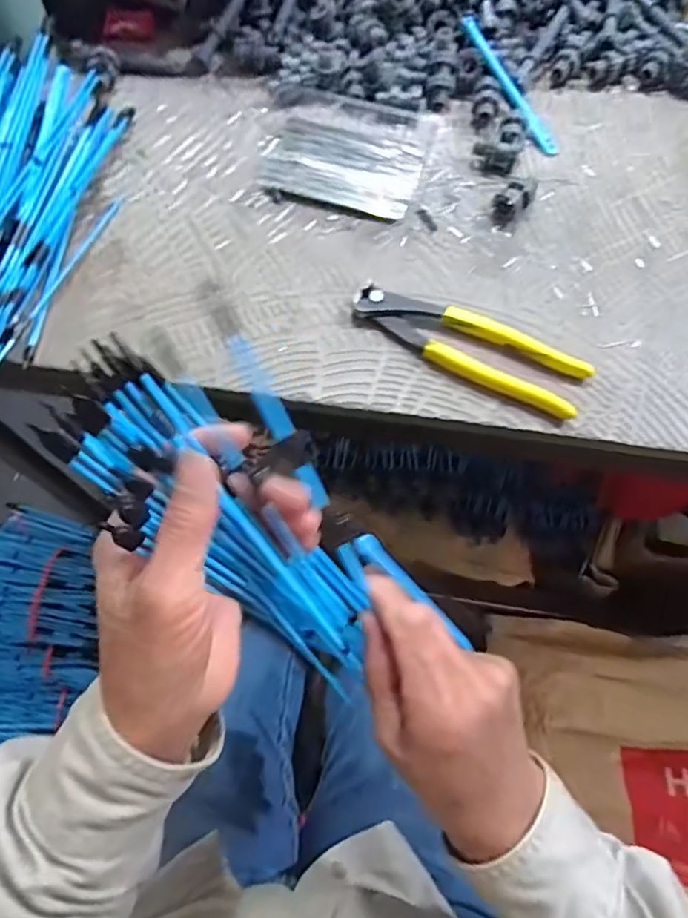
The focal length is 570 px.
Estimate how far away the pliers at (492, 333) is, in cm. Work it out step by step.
Edge pixels: (352, 302), (576, 409)
Actual span across the view ~ 16.9 cm
Span in pixels = sqrt((576 - 352)**2 + (409 - 302)**2) = 248 px
Depth = focal length * actual span / span in pixels = 570 * 16.9 / 248 = 38.8 cm
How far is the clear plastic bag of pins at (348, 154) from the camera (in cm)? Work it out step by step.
Edge pixels: (271, 140), (421, 178)
Actual span across the view ~ 13.1 cm
Span in pixels = sqrt((421 - 271)**2 + (178 - 140)**2) = 155 px
Depth = focal length * actual span / span in pixels = 570 * 13.1 / 155 = 48.2 cm
